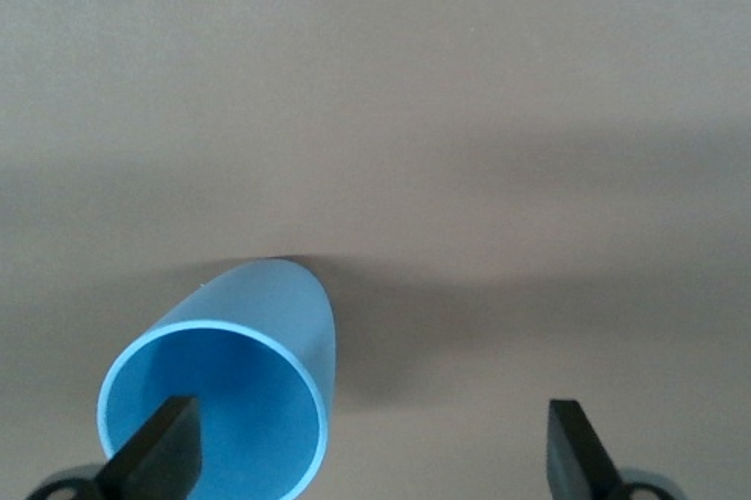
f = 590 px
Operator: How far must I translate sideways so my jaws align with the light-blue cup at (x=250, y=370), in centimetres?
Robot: That's 7.2 centimetres to the left.
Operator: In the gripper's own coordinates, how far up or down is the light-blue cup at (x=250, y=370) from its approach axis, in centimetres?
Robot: It's 4.2 centimetres down in the gripper's frame.
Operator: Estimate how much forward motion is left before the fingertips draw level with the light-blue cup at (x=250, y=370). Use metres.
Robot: 0.129 metres more.
